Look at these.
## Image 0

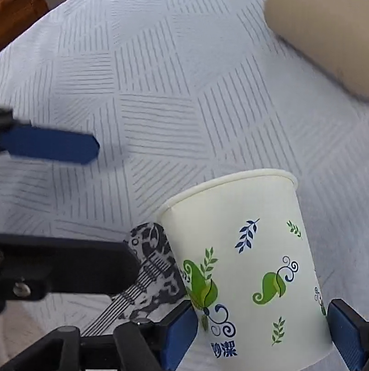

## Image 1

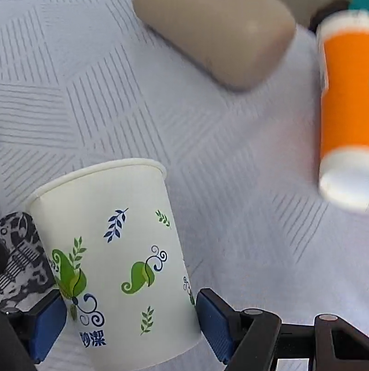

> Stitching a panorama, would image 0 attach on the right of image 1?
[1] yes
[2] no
[2] no
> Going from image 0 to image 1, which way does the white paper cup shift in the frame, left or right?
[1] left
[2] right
[1] left
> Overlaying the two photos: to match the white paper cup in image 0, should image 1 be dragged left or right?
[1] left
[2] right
[2] right
